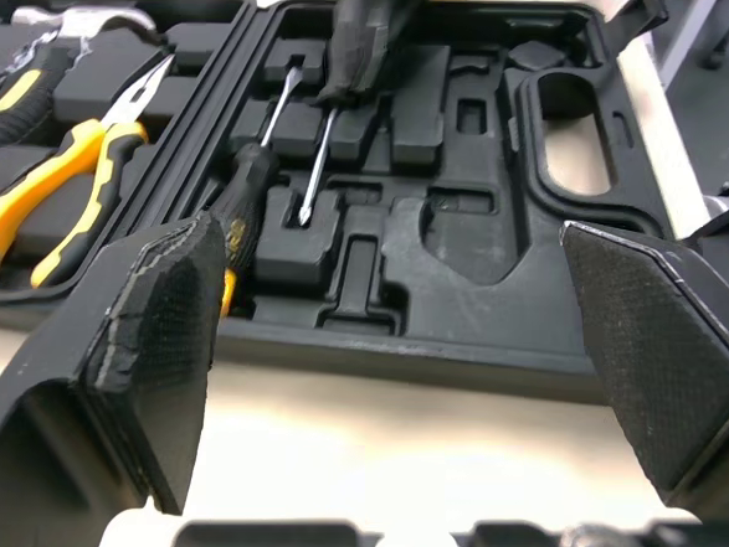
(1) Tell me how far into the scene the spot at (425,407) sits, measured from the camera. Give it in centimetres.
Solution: 17 centimetres, roughly.
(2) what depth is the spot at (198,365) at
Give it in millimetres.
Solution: Around 79 millimetres.
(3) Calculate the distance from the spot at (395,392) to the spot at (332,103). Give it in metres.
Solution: It comes to 0.14 metres.
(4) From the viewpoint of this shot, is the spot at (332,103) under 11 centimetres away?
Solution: no
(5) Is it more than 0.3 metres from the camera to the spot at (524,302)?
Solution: no
